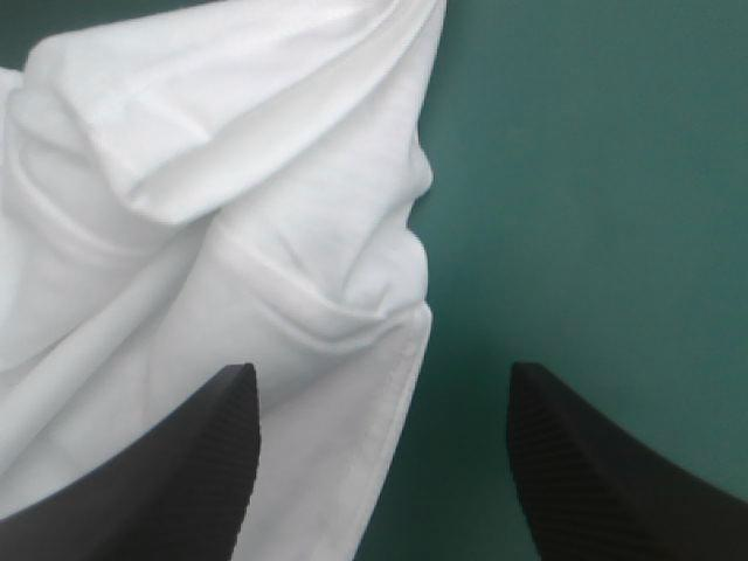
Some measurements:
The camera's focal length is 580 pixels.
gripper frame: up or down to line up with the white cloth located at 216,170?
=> The gripper should go up.
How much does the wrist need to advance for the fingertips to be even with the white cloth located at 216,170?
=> Around 2.6 centimetres forward.
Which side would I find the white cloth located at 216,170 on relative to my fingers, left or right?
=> Left, no doubt.
